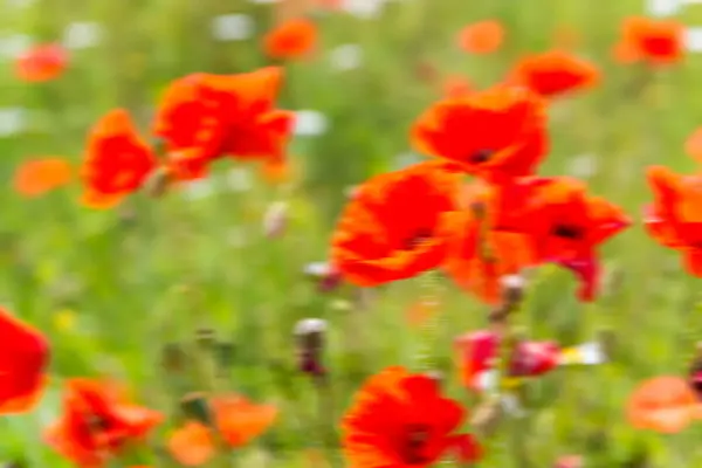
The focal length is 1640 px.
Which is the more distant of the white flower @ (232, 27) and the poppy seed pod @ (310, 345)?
white flower

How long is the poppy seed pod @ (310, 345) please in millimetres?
26

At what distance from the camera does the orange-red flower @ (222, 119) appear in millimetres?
823

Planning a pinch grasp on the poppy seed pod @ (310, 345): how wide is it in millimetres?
12

